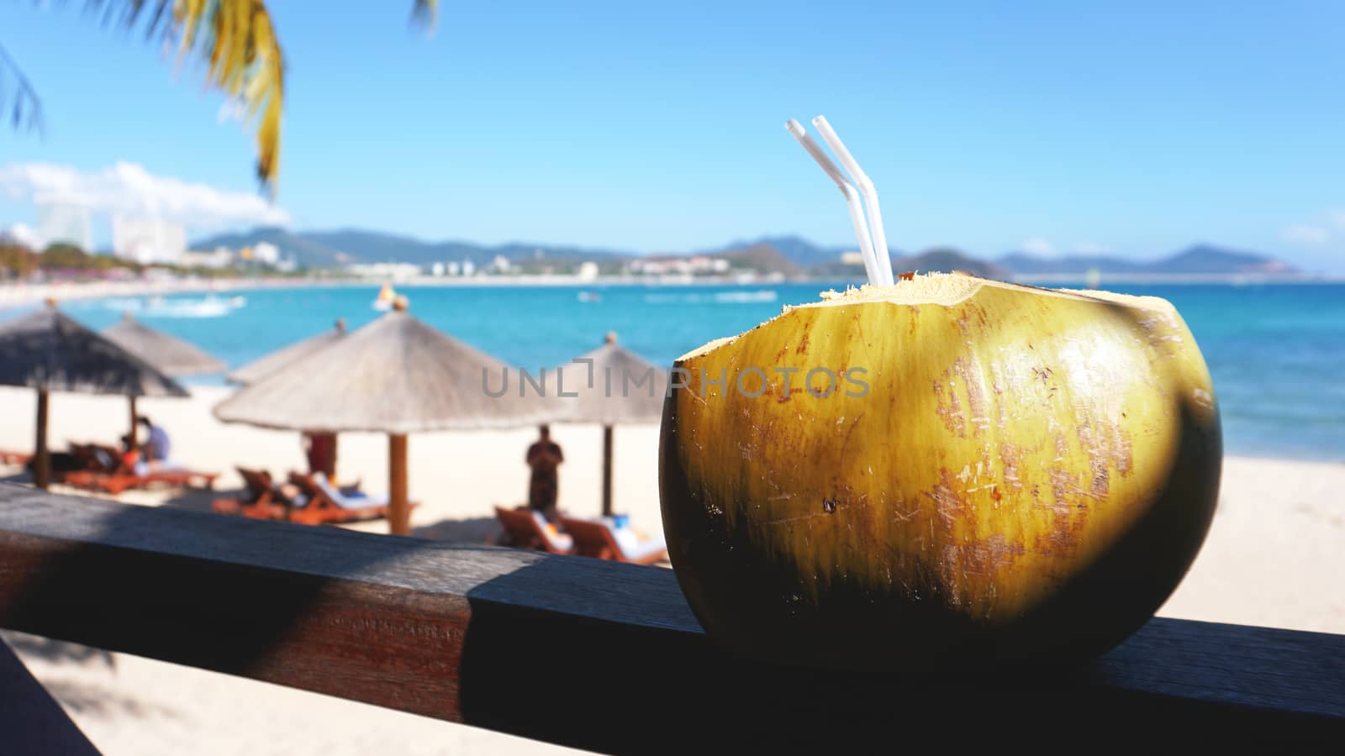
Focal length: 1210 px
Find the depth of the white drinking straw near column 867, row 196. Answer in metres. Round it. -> 0.41 m
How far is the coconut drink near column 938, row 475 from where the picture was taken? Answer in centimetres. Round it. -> 36 cm
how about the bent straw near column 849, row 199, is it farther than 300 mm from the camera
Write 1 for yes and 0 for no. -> 1
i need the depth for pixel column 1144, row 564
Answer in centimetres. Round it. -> 38 cm
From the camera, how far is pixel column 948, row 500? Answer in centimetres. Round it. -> 36 cm
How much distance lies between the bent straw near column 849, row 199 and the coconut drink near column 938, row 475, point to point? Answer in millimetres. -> 103 mm
